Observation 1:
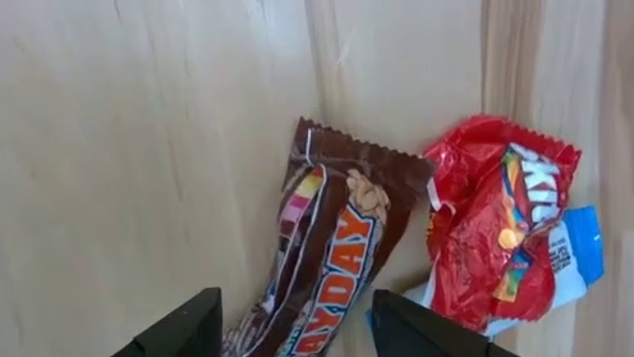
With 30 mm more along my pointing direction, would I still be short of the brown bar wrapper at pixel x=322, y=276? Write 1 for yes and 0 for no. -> 0
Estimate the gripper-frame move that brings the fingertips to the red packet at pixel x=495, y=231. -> Travel 59 mm right, 14 mm up and 19 mm forward.
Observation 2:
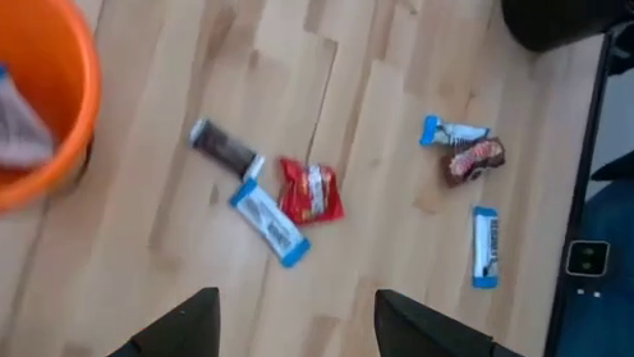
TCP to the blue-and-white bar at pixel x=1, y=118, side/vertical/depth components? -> It's 216 mm left, 31 mm up and 238 mm forward.
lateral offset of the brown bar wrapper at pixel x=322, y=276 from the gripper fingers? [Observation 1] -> It comes to 7 mm right.
